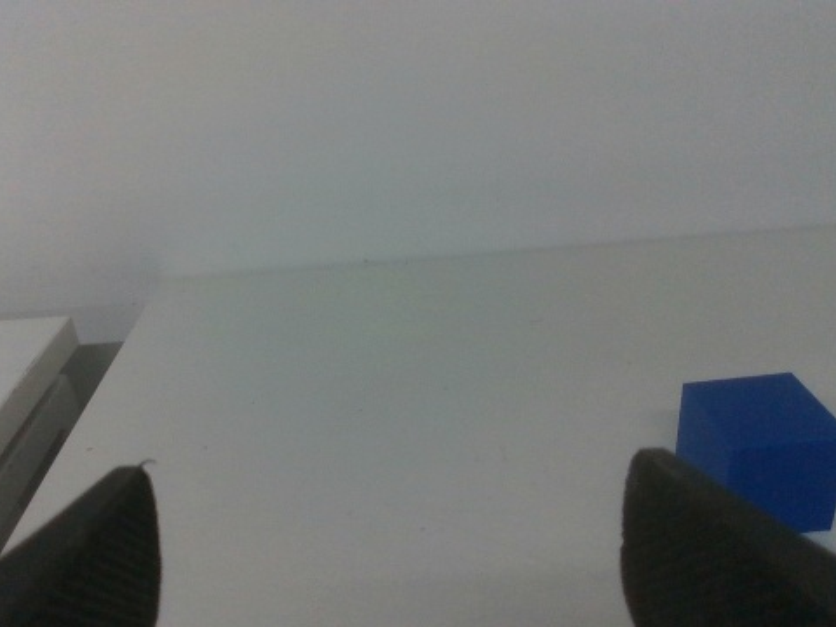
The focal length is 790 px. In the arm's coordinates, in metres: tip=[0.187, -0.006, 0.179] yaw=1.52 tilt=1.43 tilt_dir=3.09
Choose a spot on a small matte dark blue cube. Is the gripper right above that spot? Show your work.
Small matte dark blue cube: pixel (763, 438)
Where the gripper would land: below the picture
Gap right in the picture ≈ 0.152 m
Gap up in the picture ≈ 0.164 m
Picture right, in the arm's axes = (cos(yaw), sin(yaw)) = (cos(1.52), sin(1.52)) = (0.051, 0.999)
Picture up, in the arm's axes = (-sin(yaw), cos(yaw)) = (-0.999, 0.051)
Move = gap right × picture right + gap up × picture up = 0.152 × (0.051, 0.999) + 0.164 × (-0.999, 0.051) = (-0.156, 0.160) m
New position = tip + move = (0.187, -0.006) + (-0.156, 0.160) = (0.031, 0.154) m
Length of the move = √((-0.156)² + 0.160²) = 0.223 m
Lined up (within 0.02 m)? 0.223 ≥ 0.02, so no
